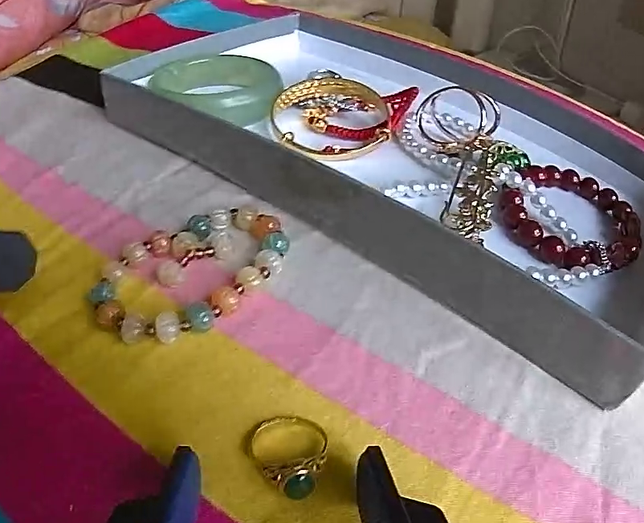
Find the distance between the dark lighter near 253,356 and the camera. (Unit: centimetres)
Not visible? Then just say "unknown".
unknown
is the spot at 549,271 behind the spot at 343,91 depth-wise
no
